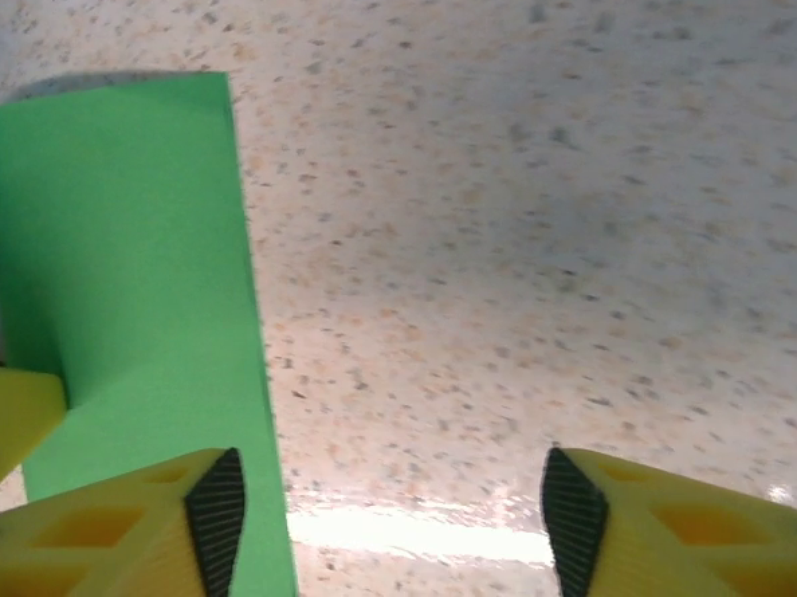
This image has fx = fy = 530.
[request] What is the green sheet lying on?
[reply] The green sheet is lying on a pale speckled surface.
[request] how far left-right is the paper at pixel x=122, y=250 relative to the hand
Use inches. Count right as positive.
[reply] -3.6
[request] How far must I push the gripper forward so the fingertips line up with the paper at pixel x=122, y=250? Use inches.
[reply] 3.8
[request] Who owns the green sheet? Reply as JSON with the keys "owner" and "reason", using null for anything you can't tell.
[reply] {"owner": null, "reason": "I can't tell who owns the green sheet from a photo."}
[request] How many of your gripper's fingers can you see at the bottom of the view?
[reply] Two fingers.
